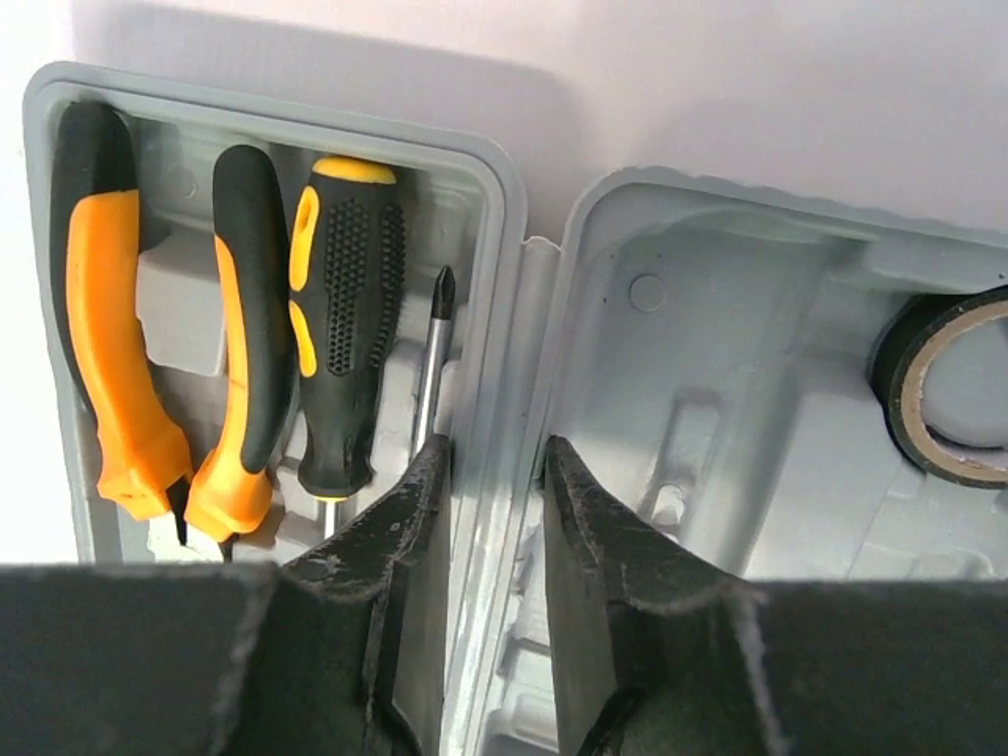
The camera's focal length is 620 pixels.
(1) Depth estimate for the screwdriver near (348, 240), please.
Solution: ~129 millimeters
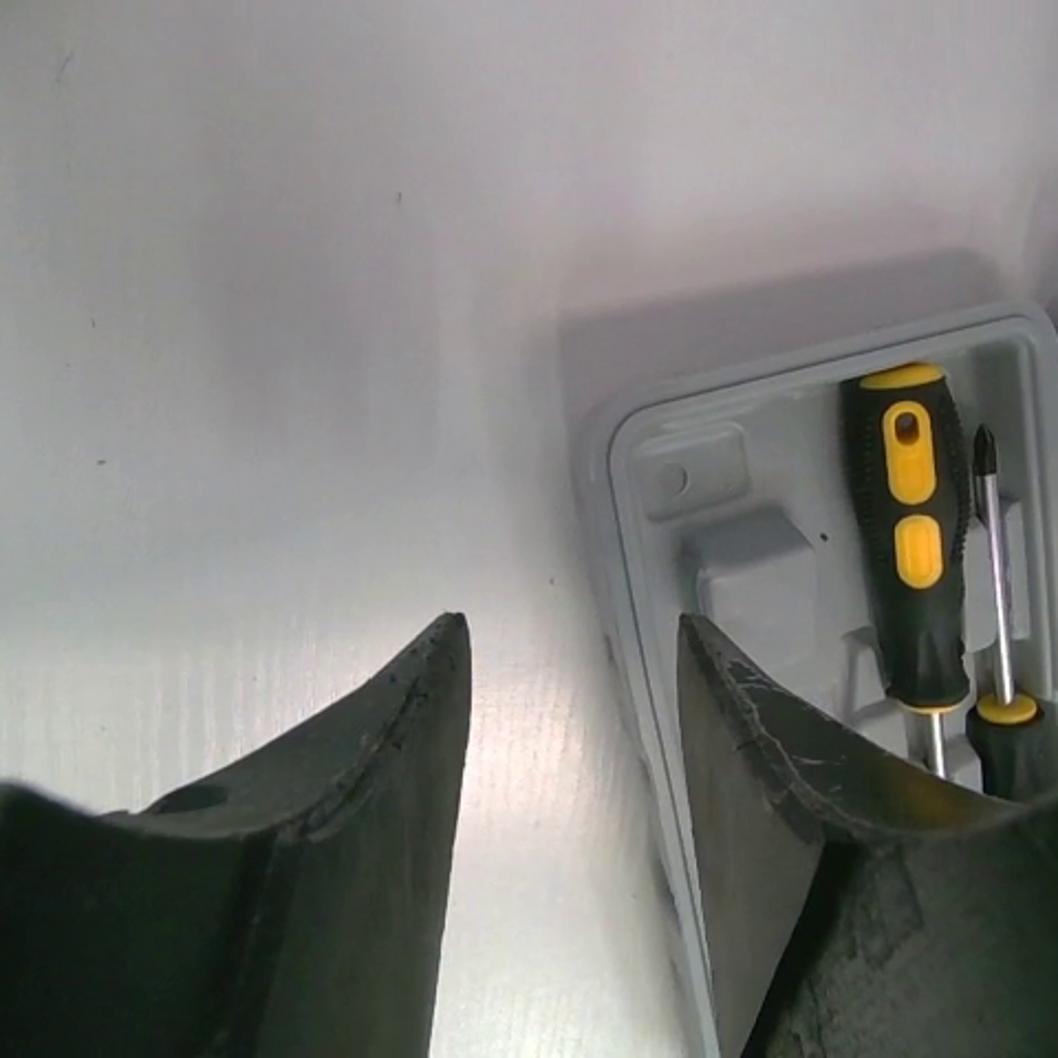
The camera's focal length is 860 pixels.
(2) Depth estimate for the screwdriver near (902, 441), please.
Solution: ~191 millimeters
